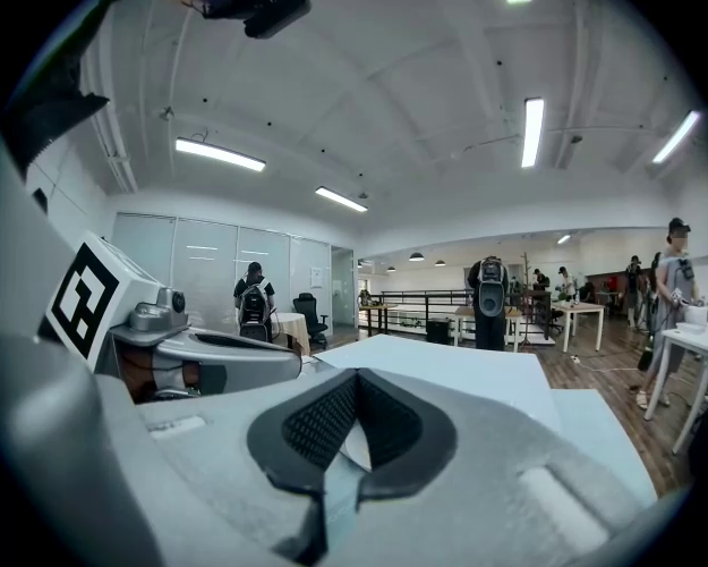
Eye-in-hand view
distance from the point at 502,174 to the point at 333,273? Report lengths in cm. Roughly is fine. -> about 457 centimeters
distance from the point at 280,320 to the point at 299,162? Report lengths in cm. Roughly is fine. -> about 287 centimeters
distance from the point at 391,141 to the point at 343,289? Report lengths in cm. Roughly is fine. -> about 365 centimeters
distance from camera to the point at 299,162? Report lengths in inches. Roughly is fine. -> about 110 inches
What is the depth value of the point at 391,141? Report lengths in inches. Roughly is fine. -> about 95 inches
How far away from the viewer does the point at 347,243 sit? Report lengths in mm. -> about 4705 millimeters
